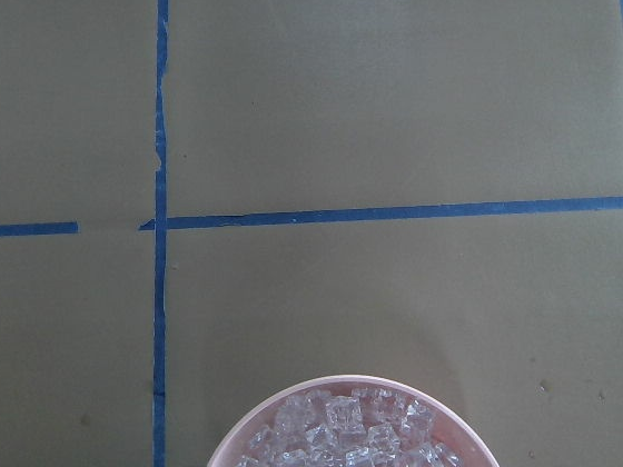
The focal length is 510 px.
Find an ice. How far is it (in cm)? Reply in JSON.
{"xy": [342, 408], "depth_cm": 36.2}
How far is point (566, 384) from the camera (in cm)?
40.4
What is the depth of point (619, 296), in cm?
41.0
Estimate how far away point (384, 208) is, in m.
0.429
